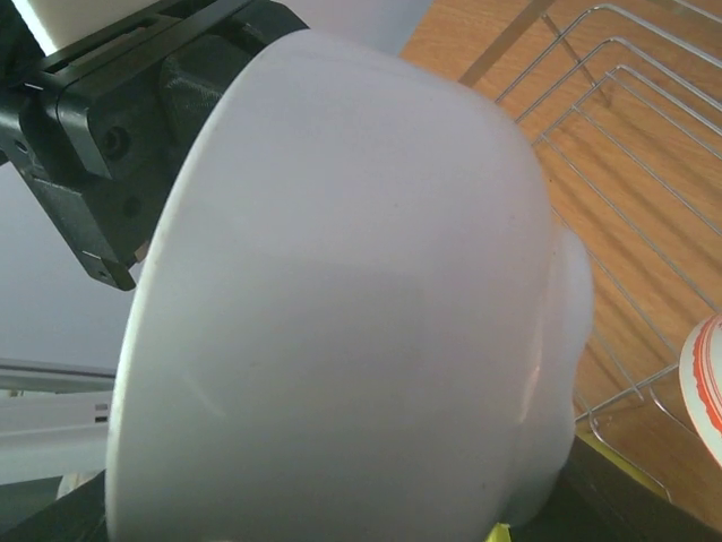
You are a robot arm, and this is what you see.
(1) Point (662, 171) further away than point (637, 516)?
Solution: Yes
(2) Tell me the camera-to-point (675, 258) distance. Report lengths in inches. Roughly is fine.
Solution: 11 inches from the camera.
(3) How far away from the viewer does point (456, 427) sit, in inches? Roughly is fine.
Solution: Maybe 2 inches.
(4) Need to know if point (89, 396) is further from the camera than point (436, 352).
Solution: Yes
